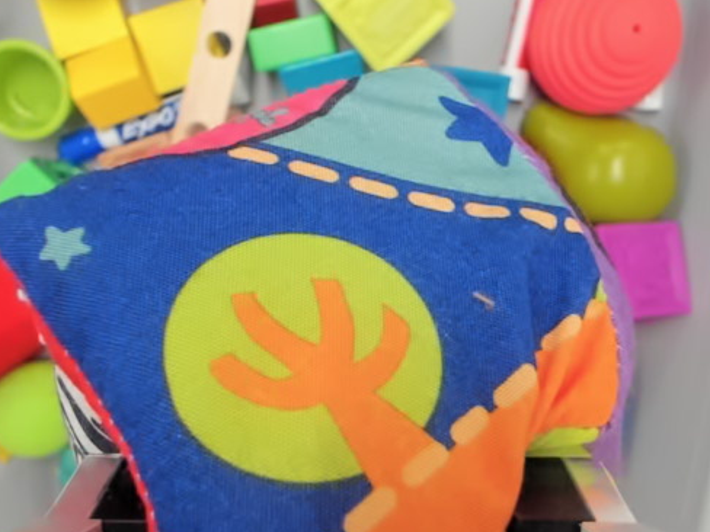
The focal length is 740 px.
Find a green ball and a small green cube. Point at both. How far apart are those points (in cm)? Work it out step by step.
Green ball: pixel (24, 420), depth ≈ 46.2 cm
Small green cube: pixel (301, 38), depth ≈ 41.1 cm
Offset in the image plane ≈ 28.4 cm
Depth offset = 46.2 − 41.1 = 5.1 cm
Distance = √(offset in the image plane² + depth offset²) = √(28.4² + 5.1²) = 28.9 cm
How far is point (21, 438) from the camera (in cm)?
46.5
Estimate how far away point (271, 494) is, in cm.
7.8
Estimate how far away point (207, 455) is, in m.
0.077
